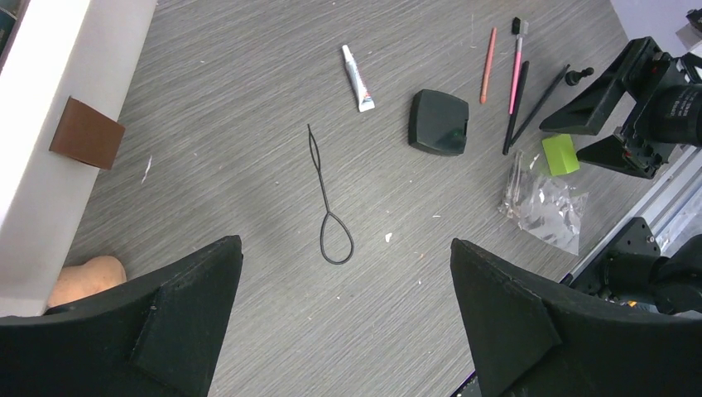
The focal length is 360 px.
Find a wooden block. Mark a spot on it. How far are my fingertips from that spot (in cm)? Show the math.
Where the fingertips would meet: at (344, 243), depth ≈ 14.9 cm
Wooden block: at (88, 136), depth ≈ 13.4 cm
Ahead = object depth - fingertip depth = 13.4 - 14.9 = -1.5 cm
Right of the fingertips ≈ -9.7 cm
Down from the fingertips ≈ -4.2 cm
Total distance = sqrt(ahead^2 + right^2 + down^2) = sqrt((-1.5)^2 + (-9.7)^2 + (-4.2)^2) = 10.7 cm
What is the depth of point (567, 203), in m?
0.478
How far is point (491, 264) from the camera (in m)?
0.108
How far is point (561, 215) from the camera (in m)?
0.473
